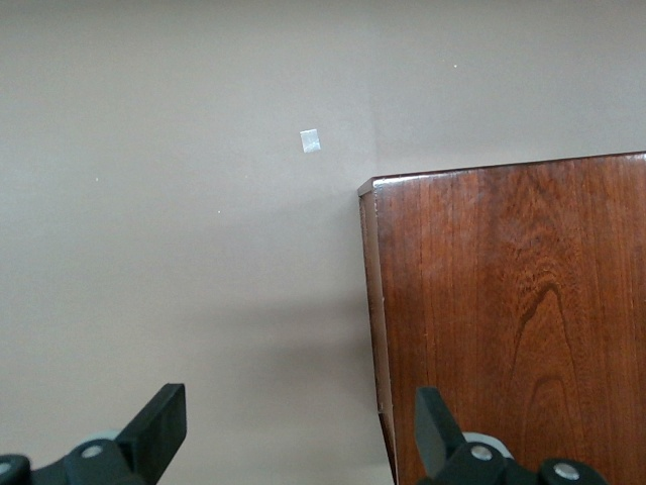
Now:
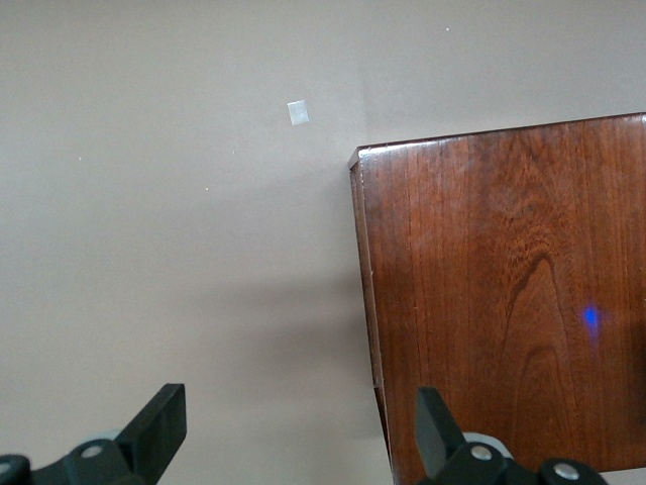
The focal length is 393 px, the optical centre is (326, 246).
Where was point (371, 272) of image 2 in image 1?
[383, 298]
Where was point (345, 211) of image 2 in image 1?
[354, 237]
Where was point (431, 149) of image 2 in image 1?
[443, 180]
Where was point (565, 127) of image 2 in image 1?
[571, 163]
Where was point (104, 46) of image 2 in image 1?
[126, 74]
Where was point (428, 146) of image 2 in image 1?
[440, 177]
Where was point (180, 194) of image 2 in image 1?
[192, 216]
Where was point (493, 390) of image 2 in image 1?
[501, 419]
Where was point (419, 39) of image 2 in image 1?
[428, 75]
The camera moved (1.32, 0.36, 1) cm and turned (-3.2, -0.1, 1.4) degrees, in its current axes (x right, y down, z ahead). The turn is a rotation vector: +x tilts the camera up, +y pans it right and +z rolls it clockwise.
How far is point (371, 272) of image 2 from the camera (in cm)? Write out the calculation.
Match in image 1: (383, 298)
Lens distortion: small
Corrected for the turn = (383, 298) rotated by (3.2, 0.1, -1.4) degrees = (384, 274)
Parallax in x = 384 - 371 = 13 px
Pixels from centre = 384 - 326 = 58 px
Depth = (focal length * move right - pixels from centre * move ahead) / parallax = (393 * 1.32 - 58 * 1) / 13 = (518.76 - 58) / 13 = 460.76 / 13 = 35.4 cm
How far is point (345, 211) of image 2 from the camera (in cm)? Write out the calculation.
Match in image 1: (354, 237)
Lens distortion: small
Corrected for the turn = (354, 237) rotated by (3.2, 0.1, -1.4) degrees = (354, 214)
Parallax in x = 354 - 345 = 9 px, too small to triangulate
Depth ~ 55.9 cm
